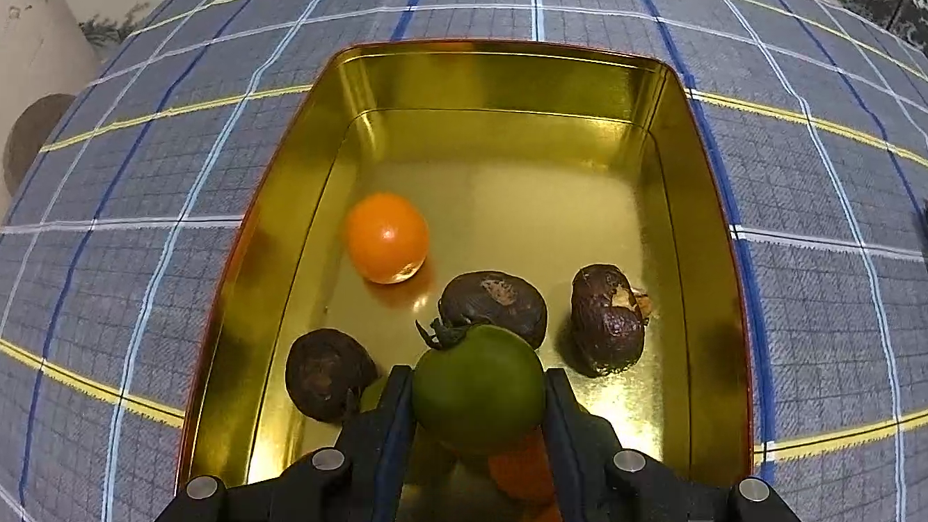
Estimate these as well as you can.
Please tell me the depth of the orange fruit at (383,227) as seen from the camera. [centimeters] Answer in a sentence. Answer: That's 16.1 centimetres.
Is the width of the orange fruit at (383,227) above 2 centimetres? Answer: Yes.
Tell me how wide the green tomato at (476,391) is. [centimeters] Tell me briefly. Answer: Probably around 3.5 centimetres.
I'd like the distance from the camera to the green tomato at (476,391). [centimeters] Tell me briefly. Answer: Approximately 9.9 centimetres.
